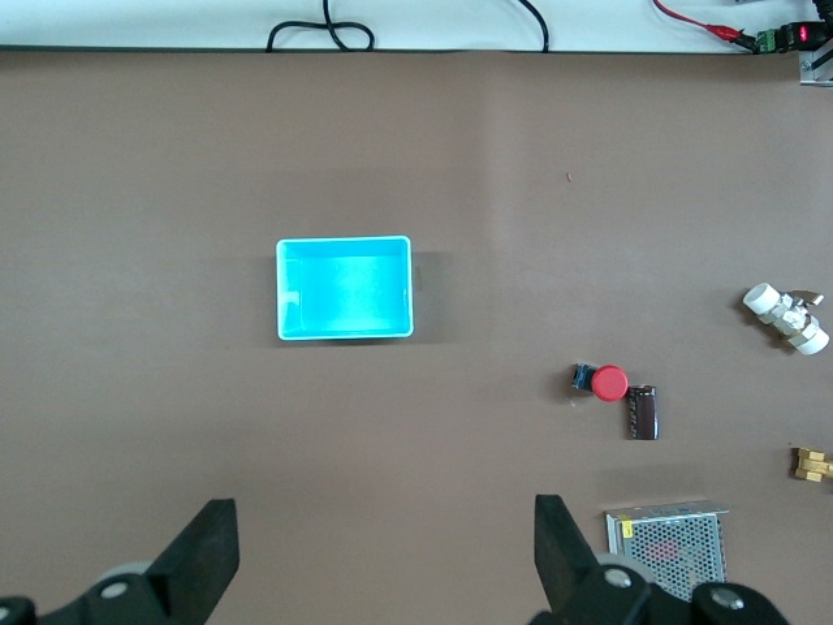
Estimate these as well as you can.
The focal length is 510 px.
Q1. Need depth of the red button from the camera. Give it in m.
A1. 0.528 m, roughly.

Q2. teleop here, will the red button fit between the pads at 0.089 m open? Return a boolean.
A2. True

